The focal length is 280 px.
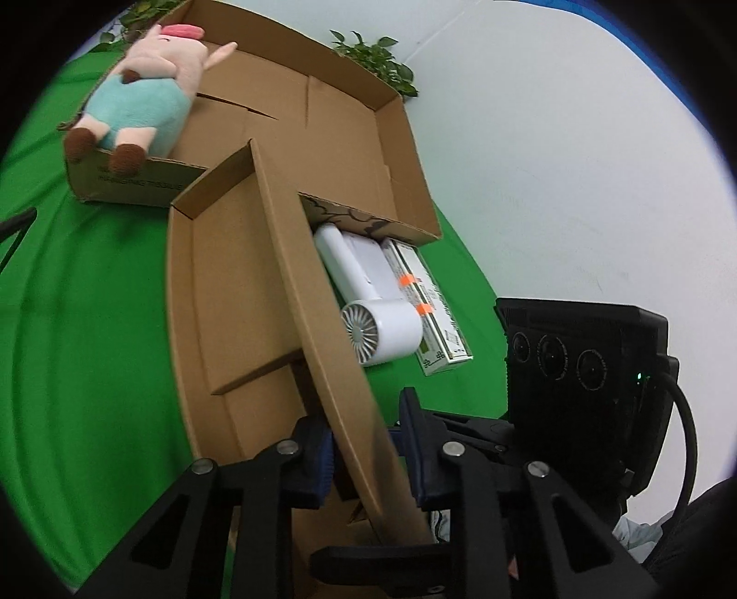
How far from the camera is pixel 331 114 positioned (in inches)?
15.07

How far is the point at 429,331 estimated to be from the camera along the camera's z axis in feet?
1.005

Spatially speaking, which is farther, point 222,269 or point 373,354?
point 373,354

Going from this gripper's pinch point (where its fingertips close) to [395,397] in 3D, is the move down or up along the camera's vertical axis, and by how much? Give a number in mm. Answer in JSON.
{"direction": "down", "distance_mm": 41}

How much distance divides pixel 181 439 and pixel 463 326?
41.6 cm

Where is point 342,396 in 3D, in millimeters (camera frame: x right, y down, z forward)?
(-12, 31, 112)

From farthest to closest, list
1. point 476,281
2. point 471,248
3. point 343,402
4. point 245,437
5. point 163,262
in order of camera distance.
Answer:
point 471,248, point 476,281, point 163,262, point 245,437, point 343,402

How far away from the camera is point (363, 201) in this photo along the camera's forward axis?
39.0 cm

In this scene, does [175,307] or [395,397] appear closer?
[175,307]

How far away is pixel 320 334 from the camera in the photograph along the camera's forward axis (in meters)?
0.121

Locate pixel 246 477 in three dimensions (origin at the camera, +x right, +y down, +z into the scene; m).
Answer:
(-0.037, 0.046, 0.068)

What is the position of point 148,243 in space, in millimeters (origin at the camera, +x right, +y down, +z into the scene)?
(-179, -61, 168)

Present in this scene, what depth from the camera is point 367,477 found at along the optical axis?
9.6 cm

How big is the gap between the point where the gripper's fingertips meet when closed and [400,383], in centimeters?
15.5

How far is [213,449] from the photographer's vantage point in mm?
130

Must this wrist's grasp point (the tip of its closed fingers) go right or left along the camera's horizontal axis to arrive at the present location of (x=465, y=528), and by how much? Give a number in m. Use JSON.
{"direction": "right", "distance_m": 0.022}

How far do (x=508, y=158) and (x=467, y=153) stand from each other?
0.146 meters

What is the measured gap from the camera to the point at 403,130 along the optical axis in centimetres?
43.1

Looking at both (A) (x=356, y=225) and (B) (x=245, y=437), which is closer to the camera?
(B) (x=245, y=437)

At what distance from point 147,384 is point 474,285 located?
1.983 ft

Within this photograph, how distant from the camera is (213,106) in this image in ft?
0.743

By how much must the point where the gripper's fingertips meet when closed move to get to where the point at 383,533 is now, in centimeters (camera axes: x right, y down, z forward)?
(0.5, 4.9, -4.3)

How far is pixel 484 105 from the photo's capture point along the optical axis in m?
0.675

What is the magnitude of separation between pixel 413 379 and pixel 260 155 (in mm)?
251

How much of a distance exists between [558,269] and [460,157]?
467mm

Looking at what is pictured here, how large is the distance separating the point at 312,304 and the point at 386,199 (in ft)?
1.197

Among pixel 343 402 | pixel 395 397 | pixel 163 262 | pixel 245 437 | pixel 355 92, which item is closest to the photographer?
pixel 343 402
